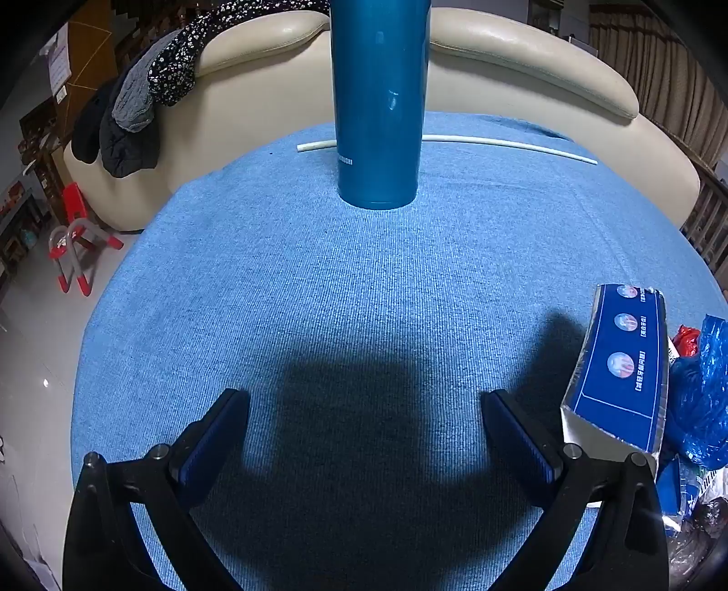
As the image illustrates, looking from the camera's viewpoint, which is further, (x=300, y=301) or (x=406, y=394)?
(x=300, y=301)

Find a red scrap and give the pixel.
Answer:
(686, 340)

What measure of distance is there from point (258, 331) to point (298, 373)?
30mm

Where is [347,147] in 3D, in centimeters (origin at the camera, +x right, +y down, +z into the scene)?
(-1.0, -10.9, 16.3)

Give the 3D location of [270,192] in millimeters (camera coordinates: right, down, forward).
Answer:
(-75, -95, 202)

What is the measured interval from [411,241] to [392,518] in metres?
0.14

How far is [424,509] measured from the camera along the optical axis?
79 mm

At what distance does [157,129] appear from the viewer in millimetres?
507

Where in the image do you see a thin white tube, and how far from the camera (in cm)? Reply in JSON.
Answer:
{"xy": [500, 142], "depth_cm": 29.4}

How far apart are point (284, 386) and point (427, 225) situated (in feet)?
0.43

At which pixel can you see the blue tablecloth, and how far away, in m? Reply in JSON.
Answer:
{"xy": [319, 282], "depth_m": 0.141}

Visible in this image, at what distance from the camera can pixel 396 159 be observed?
0.17 m

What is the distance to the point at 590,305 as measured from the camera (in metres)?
0.13

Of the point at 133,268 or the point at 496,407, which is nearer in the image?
the point at 496,407

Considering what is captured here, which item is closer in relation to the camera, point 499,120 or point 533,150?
point 533,150

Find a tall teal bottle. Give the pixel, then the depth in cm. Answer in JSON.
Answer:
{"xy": [378, 105], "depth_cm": 13.6}

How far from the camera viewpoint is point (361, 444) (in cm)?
9.5

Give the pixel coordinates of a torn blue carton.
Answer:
(624, 368)

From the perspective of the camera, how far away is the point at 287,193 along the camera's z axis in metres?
0.20

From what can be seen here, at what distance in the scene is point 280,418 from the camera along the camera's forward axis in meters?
0.10

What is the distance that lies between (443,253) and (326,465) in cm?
12.6

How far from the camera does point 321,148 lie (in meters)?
0.26
